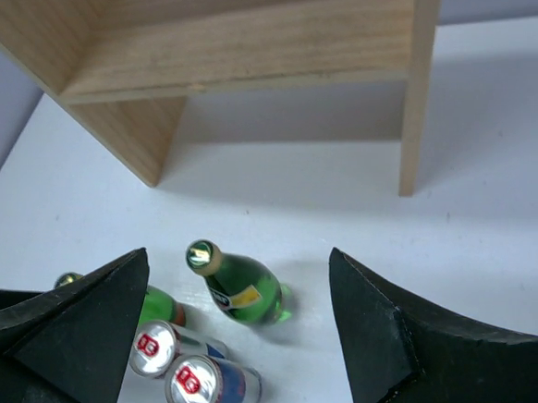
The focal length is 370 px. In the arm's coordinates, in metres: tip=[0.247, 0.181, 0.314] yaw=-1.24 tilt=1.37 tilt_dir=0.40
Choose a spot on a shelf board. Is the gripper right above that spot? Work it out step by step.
Shelf board: pixel (156, 45)
Where the gripper would land: (338, 351)
Gap right in the picture ≈ -0.135 m
Gap up in the picture ≈ 0.293 m
Picture right, in the arm's axes = (cos(yaw), sin(yaw)) = (cos(-1.24), sin(-1.24)) = (0.325, -0.946)
Picture up, in the arm's axes = (-sin(yaw), cos(yaw)) = (0.946, 0.325)
Move = gap right · picture right + gap up · picture up = -0.135 · (0.325, -0.946) + 0.293 · (0.946, 0.325) = (0.233, 0.223) m
Target = tip + move = (0.247, 0.181) + (0.233, 0.223) = (0.480, 0.404) m
Length of the move = √(0.233² + 0.223²) = 0.323 m
Lined up (within 0.02 m)? 0.323 ≥ 0.02, so no
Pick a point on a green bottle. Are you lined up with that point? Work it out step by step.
Green bottle: pixel (247, 292)
Where the gripper would land: (338, 351)
Gap right in the picture ≈ -0.065 m
Gap up in the picture ≈ 0.041 m
Picture right, in the arm's axes = (cos(yaw), sin(yaw)) = (cos(-1.24), sin(-1.24)) = (0.325, -0.946)
Picture up, in the arm's axes = (-sin(yaw), cos(yaw)) = (0.946, 0.325)
Move = gap right · picture right + gap up · picture up = -0.065 · (0.325, -0.946) + 0.041 · (0.946, 0.325) = (0.018, 0.075) m
Target = tip + move = (0.247, 0.181) + (0.018, 0.075) = (0.265, 0.256) m
Length of the move = √(0.018² + 0.075²) = 0.077 m
Lined up (within 0.02 m)? 0.077 ≥ 0.02, so no
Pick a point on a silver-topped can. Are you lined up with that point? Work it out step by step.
Silver-topped can: pixel (201, 384)
Where the gripper would land: (338, 351)
Gap right in the picture ≈ -0.100 m
Gap up in the picture ≈ -0.039 m
Picture right, in the arm's axes = (cos(yaw), sin(yaw)) = (cos(-1.24), sin(-1.24)) = (0.325, -0.946)
Picture up, in the arm's axes = (-sin(yaw), cos(yaw)) = (0.946, 0.325)
Move = gap right · picture right + gap up · picture up = -0.100 · (0.325, -0.946) + (-0.039) · (0.946, 0.325) = (-0.069, 0.082) m
Target = tip + move = (0.247, 0.181) + (-0.069, 0.082) = (0.178, 0.263) m
Length of the move = √((-0.069)² + 0.082²) = 0.107 m
Lined up (within 0.02 m)? 0.107 ≥ 0.02, so no
